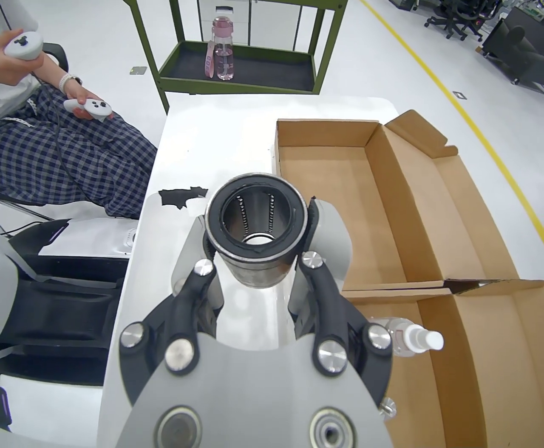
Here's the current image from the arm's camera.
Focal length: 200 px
Which sits closer to the camera, the spot at pixel (307, 28) or the spot at pixel (98, 375), in this frame?
the spot at pixel (98, 375)
please estimate depth for the spot at pixel (368, 189)
Report lengths in centimetres.
~40.2 cm
Of the spot at pixel (376, 56) and the spot at pixel (386, 280), which lies nearer to the camera?
the spot at pixel (386, 280)
If you measured straight from the spot at pixel (368, 189) to the spot at pixel (98, 375) with a ruler, what would you get? Report lengths in centimetres.
~78.9 cm
20 cm — is the spot at pixel (60, 167) closer than that to the camera?
no
how far away is the spot at pixel (425, 154) from the camera in this shot
Report lengths in centimetres.
~45.8 cm
How far is it from the spot at pixel (425, 154) over to the spot at pixel (386, 280)? Report lengths in centimetres.
~34.1 cm
